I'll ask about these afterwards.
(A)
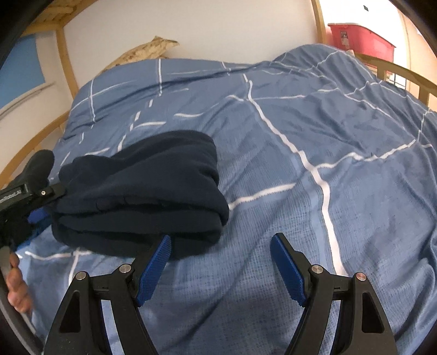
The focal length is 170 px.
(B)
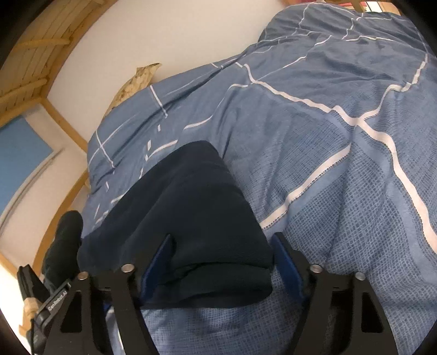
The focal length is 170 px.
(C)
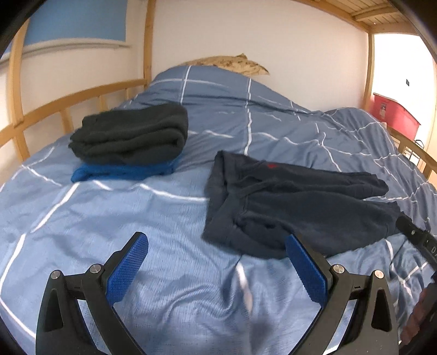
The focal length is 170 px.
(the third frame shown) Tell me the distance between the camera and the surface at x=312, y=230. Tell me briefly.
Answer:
21.0cm from the camera.
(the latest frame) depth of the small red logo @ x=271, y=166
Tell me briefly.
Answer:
34.0cm or so.
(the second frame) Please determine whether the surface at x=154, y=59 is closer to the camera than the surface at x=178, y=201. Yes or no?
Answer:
no
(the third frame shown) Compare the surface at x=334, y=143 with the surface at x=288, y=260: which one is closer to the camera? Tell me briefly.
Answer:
The surface at x=288, y=260.
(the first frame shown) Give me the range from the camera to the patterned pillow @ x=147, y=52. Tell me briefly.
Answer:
Close to 54.3cm.
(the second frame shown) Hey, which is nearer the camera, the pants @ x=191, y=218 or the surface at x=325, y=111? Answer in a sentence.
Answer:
The pants @ x=191, y=218 are closer to the camera.
